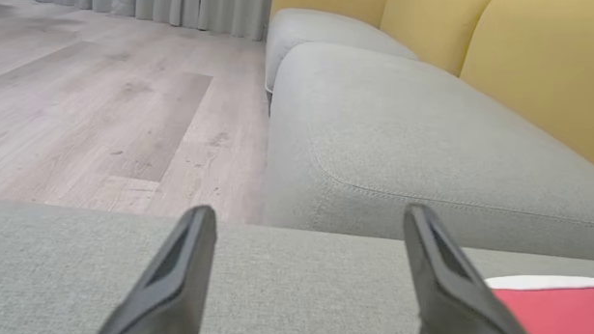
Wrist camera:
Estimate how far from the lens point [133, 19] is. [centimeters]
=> I'd say 333.4 cm.
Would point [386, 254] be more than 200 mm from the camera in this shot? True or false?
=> true
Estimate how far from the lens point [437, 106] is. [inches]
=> It's 34.9 in away.
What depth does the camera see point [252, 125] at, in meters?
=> The camera is 1.719 m from point [252, 125].
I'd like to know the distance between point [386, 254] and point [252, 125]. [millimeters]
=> It's about 1391 mm.
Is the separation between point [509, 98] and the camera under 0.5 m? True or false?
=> false
